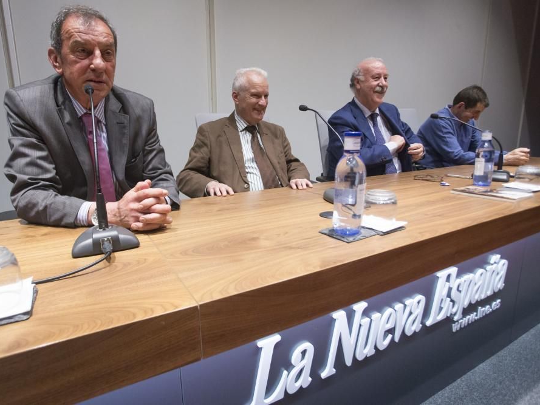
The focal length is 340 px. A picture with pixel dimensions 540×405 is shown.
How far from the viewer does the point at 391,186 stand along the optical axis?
157 centimetres

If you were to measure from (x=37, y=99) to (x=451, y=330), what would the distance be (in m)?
1.53

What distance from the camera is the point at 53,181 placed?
1062 millimetres

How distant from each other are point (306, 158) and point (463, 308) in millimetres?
2294

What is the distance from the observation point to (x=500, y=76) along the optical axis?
470 cm

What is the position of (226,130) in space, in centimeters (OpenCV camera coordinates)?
(-24, -40, 189)

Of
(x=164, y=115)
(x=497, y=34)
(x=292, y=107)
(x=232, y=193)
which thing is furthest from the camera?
(x=497, y=34)

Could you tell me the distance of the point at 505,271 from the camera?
1272 mm

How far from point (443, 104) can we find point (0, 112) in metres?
4.38

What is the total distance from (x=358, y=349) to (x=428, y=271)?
0.88 ft

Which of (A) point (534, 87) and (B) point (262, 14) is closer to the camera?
(B) point (262, 14)

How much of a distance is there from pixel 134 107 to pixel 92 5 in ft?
4.57

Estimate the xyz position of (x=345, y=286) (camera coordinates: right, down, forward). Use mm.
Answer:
(157, 176, 706)

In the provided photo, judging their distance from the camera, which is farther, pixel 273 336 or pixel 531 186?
pixel 531 186

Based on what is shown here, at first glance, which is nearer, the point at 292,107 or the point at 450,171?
the point at 450,171

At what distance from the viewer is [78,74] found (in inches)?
42.7

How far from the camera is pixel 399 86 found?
12.2 ft

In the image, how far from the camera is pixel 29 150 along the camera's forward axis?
1020mm

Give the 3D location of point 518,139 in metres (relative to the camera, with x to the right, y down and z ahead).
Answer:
(3.90, -0.98, 5.29)

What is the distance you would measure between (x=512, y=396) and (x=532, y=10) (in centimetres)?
568

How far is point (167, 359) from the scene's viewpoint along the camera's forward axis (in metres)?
0.53

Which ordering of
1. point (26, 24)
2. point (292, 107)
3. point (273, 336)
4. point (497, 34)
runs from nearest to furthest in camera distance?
point (273, 336) < point (26, 24) < point (292, 107) < point (497, 34)

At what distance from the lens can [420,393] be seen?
111cm
